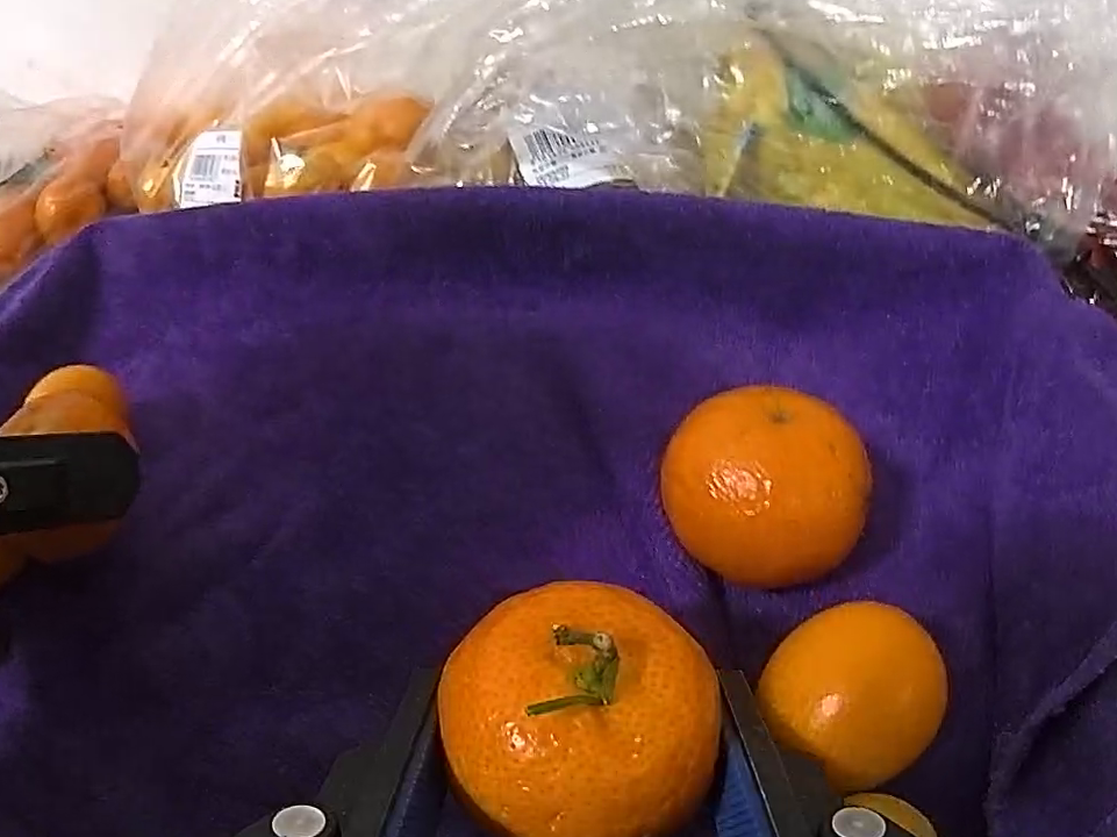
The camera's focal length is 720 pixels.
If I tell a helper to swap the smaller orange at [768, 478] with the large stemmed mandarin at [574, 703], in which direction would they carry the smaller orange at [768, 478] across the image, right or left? left
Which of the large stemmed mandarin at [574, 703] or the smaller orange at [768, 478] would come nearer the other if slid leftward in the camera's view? the smaller orange
